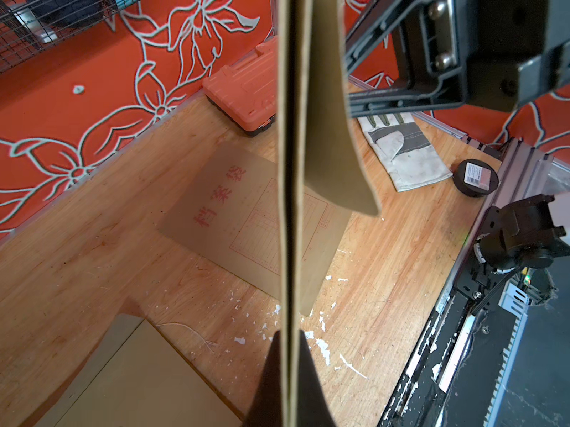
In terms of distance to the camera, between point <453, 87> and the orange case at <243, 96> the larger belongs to the orange case at <243, 96>.
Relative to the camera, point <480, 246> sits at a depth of 44 centimeters.
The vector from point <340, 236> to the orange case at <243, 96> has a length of 37 centimeters.
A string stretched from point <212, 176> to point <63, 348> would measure 37 centimeters.
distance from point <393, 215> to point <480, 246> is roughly 16 centimeters
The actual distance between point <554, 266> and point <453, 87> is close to 55 centimeters.
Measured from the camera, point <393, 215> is 49 centimeters away.
